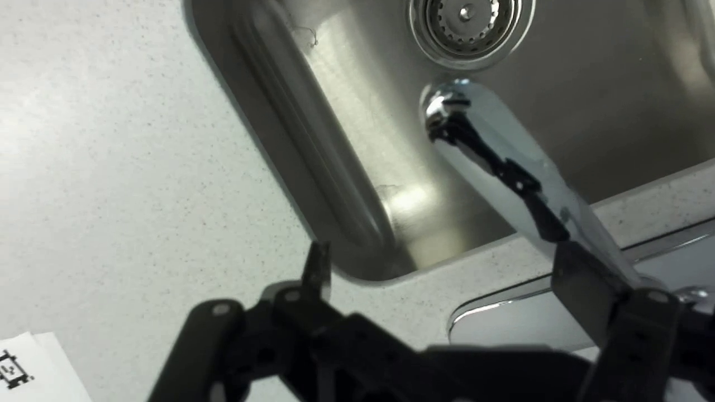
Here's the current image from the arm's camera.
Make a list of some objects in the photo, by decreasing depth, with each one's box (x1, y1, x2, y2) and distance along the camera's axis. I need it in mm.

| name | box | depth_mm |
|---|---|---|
| metal sink strainer | [409, 0, 535, 70] | 407 |
| white paper | [0, 333, 90, 402] | 405 |
| stainless steel sink | [187, 0, 715, 280] | 390 |

